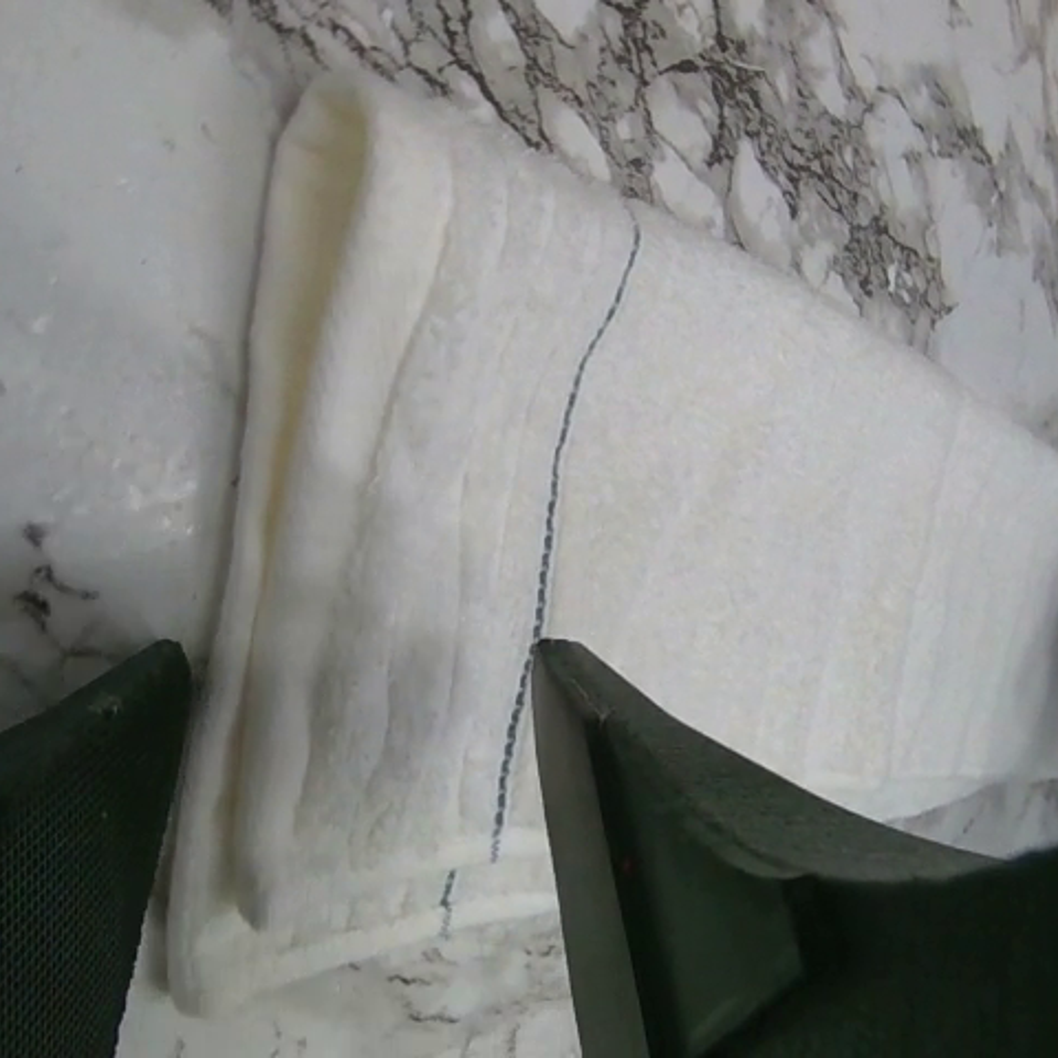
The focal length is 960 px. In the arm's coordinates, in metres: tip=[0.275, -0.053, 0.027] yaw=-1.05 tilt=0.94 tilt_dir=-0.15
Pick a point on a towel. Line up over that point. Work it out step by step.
Towel: pixel (598, 446)
Going straight down, the gripper lands at: (312, 643)
Offset right in the picture ~ 0.074 m
Offset up in the picture ~ 0.028 m
Picture right, in the arm's axes = (cos(yaw), sin(yaw)) = (cos(-1.05), sin(-1.05)) = (0.498, -0.867)
Picture up, in the arm's axes = (-sin(yaw), cos(yaw)) = (0.867, 0.498)
Move = offset right * picture right + offset up * picture up = 0.074 * (0.498, -0.867) + 0.028 * (0.867, 0.498) = (0.061, -0.050) m
Target = tip + move = (0.275, -0.053) + (0.061, -0.050) = (0.336, -0.103) m
Length of the move = sqrt(0.061**2 + (-0.050)**2) = 0.079 m
Lined up before the move (within 0.02 m)? 0.079 >= 0.02, so no
